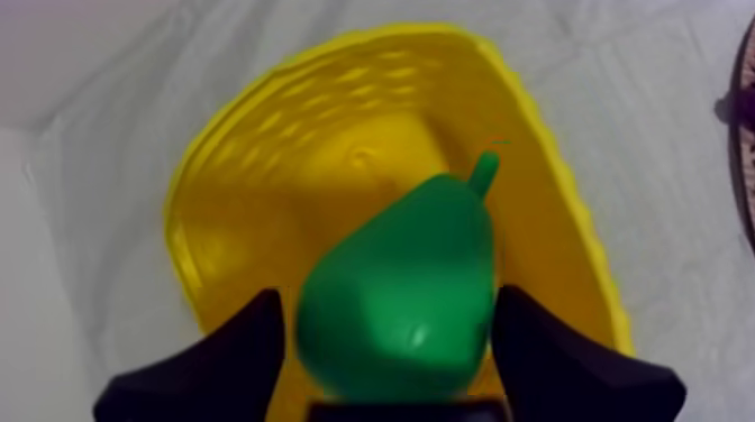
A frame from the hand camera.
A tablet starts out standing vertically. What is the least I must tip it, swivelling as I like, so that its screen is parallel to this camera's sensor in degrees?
77
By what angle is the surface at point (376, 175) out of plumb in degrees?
90
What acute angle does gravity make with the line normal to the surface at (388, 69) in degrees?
84
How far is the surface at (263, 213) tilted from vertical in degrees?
11
